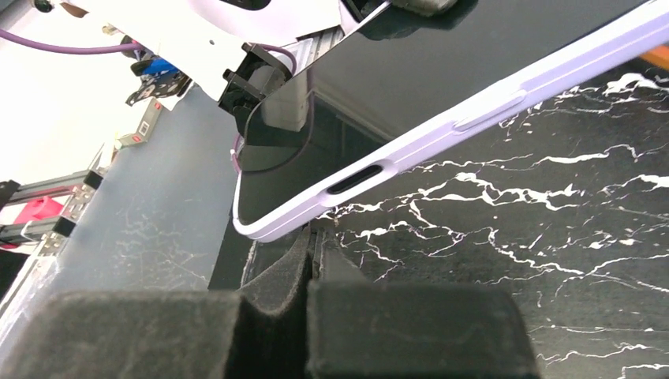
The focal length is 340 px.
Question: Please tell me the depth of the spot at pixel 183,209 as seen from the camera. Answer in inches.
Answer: 21.0 in

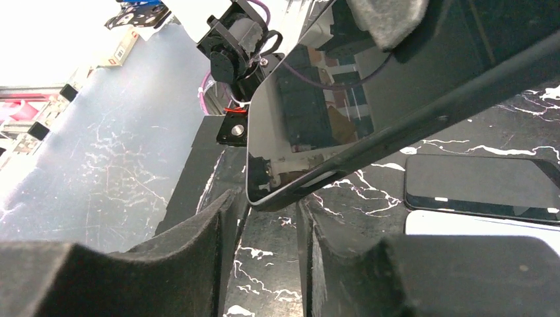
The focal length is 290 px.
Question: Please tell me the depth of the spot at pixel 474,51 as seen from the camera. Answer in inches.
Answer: 2.4 in

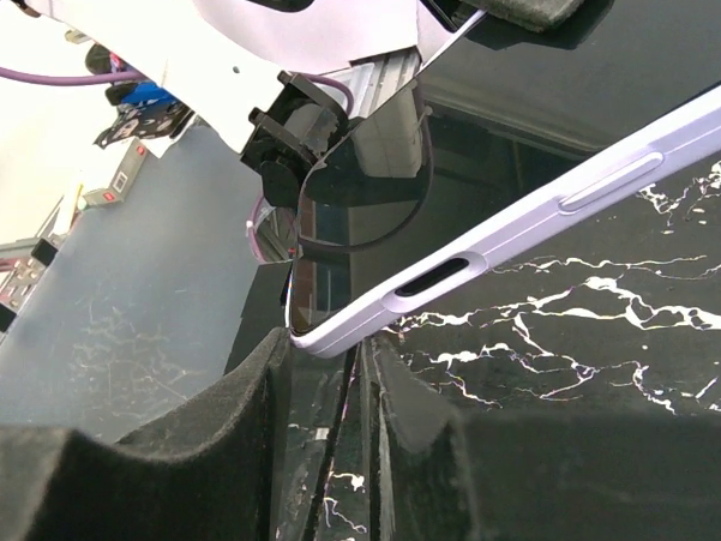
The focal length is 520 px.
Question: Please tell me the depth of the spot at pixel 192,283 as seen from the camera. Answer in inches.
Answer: 22.1 in

